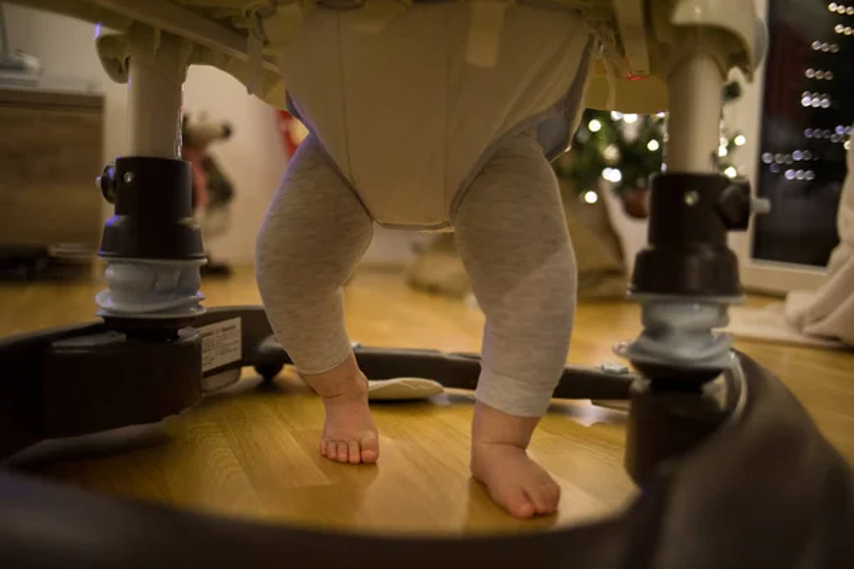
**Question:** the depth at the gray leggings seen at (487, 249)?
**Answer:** Approximately 35.3 inches

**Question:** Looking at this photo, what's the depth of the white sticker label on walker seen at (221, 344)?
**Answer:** Approximately 45.3 inches

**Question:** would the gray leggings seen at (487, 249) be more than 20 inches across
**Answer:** No

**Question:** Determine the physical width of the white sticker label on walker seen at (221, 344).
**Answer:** Approximately 1.8 inches

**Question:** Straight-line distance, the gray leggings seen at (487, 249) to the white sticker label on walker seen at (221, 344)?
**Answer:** Approximately 14.2 inches

